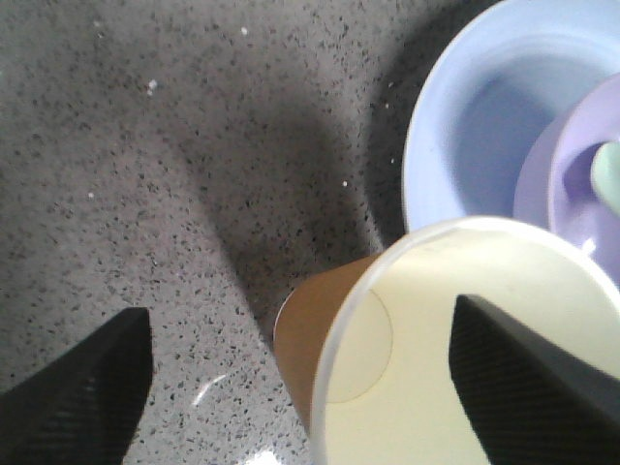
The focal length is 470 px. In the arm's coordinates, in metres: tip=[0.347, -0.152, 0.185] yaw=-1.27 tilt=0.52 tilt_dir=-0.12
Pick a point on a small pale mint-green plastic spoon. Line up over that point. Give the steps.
Small pale mint-green plastic spoon: pixel (605, 165)
Going straight down, the gripper lands at: (300, 328)
Offset right in the picture ≈ 0.192 m
Offset up in the picture ≈ 0.069 m
Picture right, in the arm's axes = (cos(yaw), sin(yaw)) = (cos(-1.27), sin(-1.27)) = (0.296, -0.955)
Picture up, in the arm's axes = (-sin(yaw), cos(yaw)) = (0.955, 0.296)
Move = offset right · picture right + offset up · picture up = 0.192 · (0.296, -0.955) + 0.069 · (0.955, 0.296) = (0.123, -0.163) m
Goal = tip + move = (0.347, -0.152) + (0.123, -0.163) = (0.470, -0.315) m
Distance to move = √(0.123² + (-0.163)²) = 0.204 m
Lined up already (within 0.02 m)? 0.204 ≥ 0.02, so no
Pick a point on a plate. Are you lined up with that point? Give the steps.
Plate: pixel (526, 60)
Going straight down, the gripper lands at: (300, 328)
Offset right in the picture ≈ 0.154 m
Offset up in the picture ≈ 0.128 m
Picture right, in the arm's axes = (cos(yaw), sin(yaw)) = (cos(-1.27), sin(-1.27)) = (0.296, -0.955)
Picture up, in the arm's axes = (-sin(yaw), cos(yaw)) = (0.955, 0.296)
Move = offset right · picture right + offset up · picture up = 0.154 · (0.296, -0.955) + 0.128 · (0.955, 0.296) = (0.168, -0.109) m
Goal = tip + move = (0.347, -0.152) + (0.168, -0.109) = (0.515, -0.261) m
Distance to move = √(0.168² + (-0.109)²) = 0.200 m
Lined up (within 0.02 m)? 0.200 ≥ 0.02, so no
